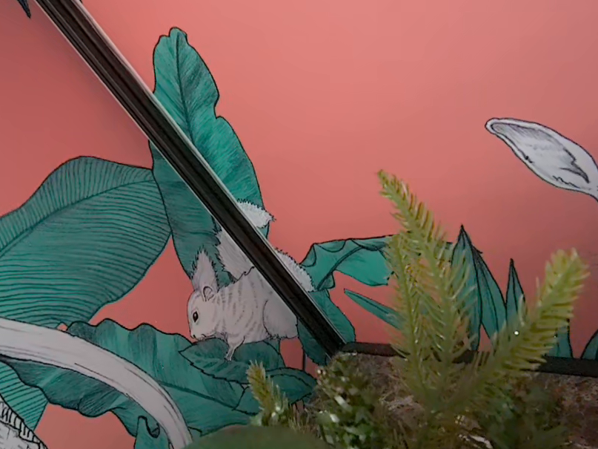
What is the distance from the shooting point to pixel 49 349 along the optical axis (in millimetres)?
640

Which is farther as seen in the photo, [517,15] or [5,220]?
[5,220]

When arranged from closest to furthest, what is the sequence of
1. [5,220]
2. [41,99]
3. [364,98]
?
1. [364,98]
2. [5,220]
3. [41,99]

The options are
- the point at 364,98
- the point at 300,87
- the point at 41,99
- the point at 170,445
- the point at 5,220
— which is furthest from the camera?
the point at 170,445

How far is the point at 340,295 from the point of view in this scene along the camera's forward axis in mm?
809

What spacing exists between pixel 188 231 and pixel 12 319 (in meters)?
0.285

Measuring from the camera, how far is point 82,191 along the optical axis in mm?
697

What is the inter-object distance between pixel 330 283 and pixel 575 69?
46.4 centimetres

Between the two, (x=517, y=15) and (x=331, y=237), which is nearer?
(x=517, y=15)

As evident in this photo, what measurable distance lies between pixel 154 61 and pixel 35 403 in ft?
1.527

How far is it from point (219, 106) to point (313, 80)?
17.0cm

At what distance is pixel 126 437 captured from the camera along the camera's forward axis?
68.7 centimetres

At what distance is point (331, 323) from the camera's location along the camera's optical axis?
2.906 feet

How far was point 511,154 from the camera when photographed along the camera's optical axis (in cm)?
48.6

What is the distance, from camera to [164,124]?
766 mm

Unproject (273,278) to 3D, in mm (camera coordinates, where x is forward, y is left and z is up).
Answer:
(860, 48, -92)

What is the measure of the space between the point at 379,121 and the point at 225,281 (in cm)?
38.9

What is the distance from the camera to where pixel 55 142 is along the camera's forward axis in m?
0.683

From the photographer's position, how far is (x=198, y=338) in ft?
2.547

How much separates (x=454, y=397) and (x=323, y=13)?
0.408 m

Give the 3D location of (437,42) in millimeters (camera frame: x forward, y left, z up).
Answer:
(463, -116, 143)

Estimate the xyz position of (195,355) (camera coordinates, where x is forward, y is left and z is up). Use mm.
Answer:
(770, 169, -198)
